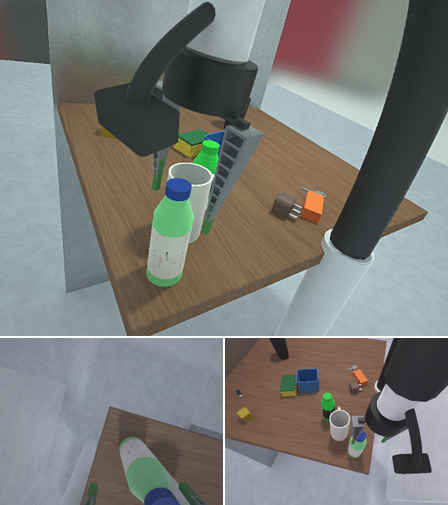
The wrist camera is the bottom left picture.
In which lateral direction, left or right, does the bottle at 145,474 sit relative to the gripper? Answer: right
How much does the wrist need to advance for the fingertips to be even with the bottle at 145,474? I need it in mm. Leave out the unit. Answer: 17
